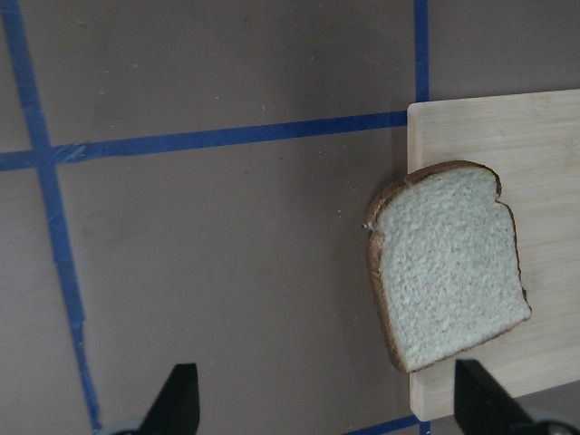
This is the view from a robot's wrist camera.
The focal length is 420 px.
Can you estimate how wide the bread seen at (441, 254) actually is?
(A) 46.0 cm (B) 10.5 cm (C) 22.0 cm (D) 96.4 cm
B

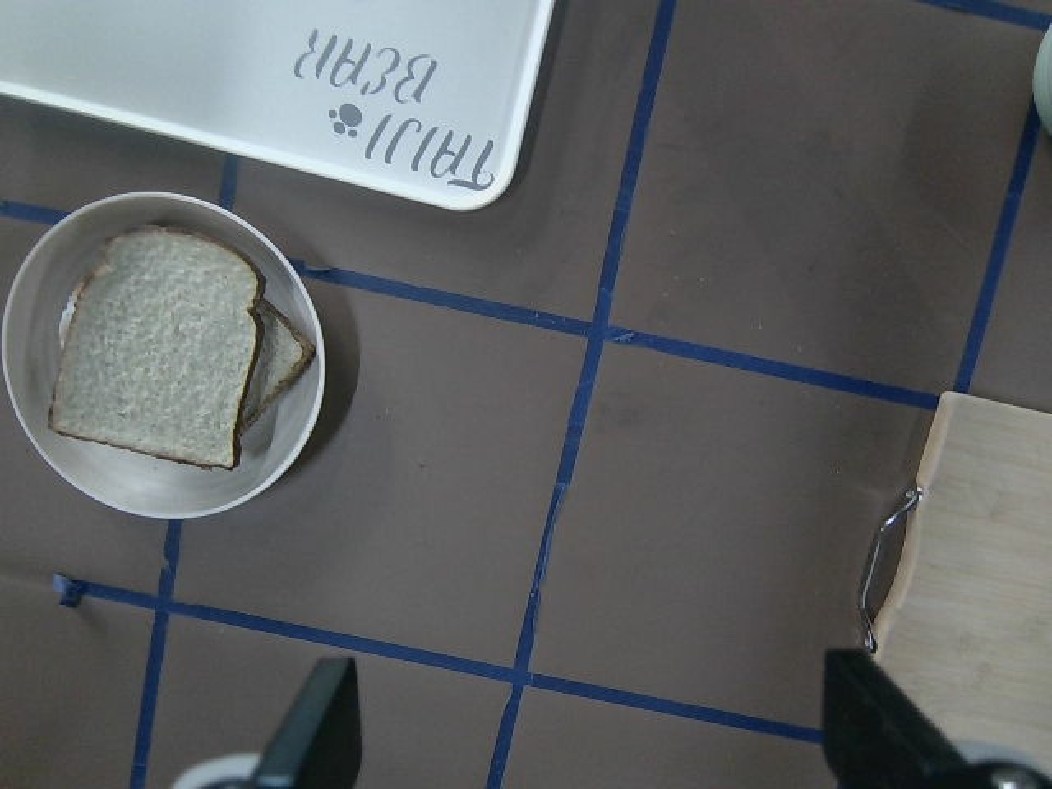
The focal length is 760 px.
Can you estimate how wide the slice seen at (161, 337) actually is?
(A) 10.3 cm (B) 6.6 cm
A

